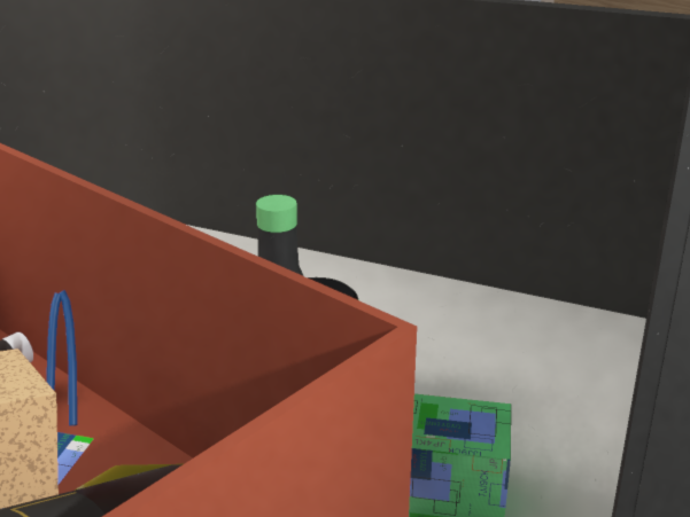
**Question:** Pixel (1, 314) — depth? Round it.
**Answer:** ~94 centimetres

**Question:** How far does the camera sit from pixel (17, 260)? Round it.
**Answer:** ~87 centimetres

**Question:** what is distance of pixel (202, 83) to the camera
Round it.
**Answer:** ~108 centimetres

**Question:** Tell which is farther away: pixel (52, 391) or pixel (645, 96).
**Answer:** pixel (645, 96)

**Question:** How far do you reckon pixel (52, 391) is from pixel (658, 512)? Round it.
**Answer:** ~32 centimetres

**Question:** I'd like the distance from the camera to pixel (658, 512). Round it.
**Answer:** ~47 centimetres

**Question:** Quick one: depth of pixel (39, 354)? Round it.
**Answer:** ~91 centimetres

